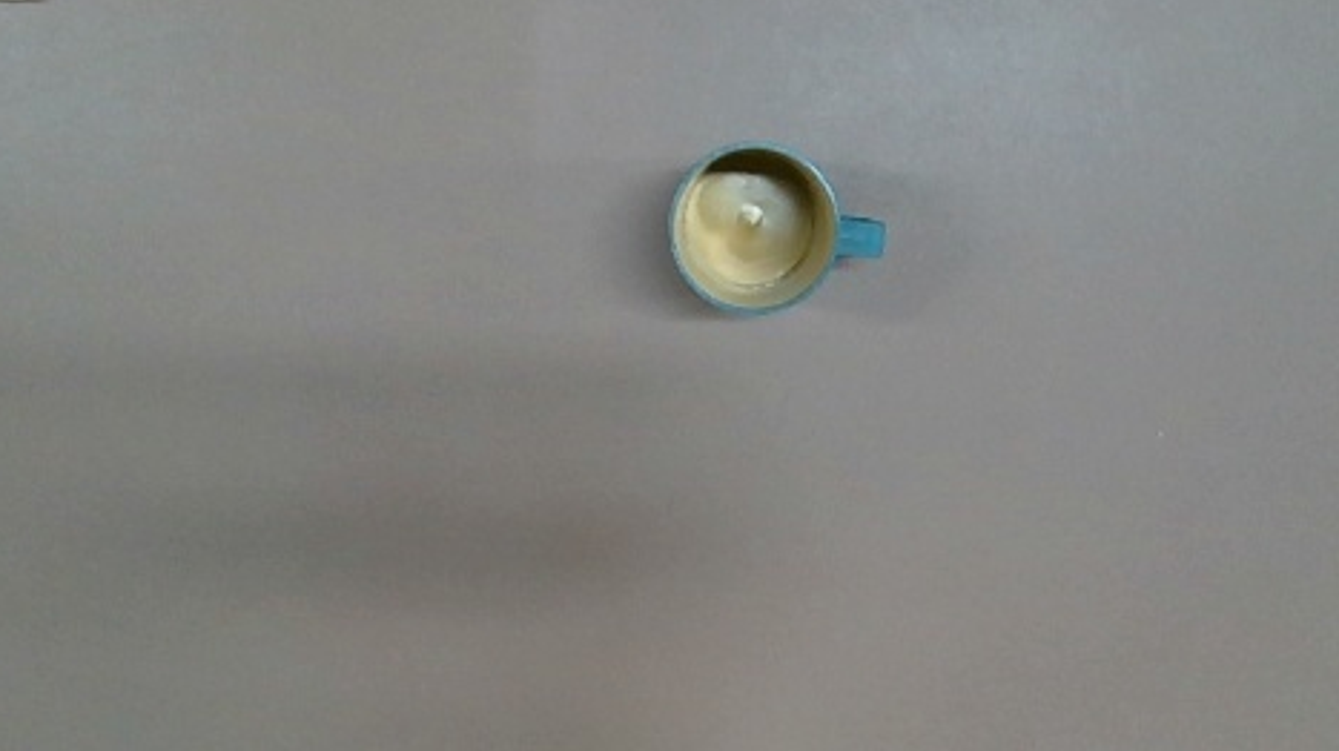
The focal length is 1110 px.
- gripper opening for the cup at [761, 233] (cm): 9
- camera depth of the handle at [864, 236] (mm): 609
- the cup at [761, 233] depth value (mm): 618
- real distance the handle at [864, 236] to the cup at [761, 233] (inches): 2
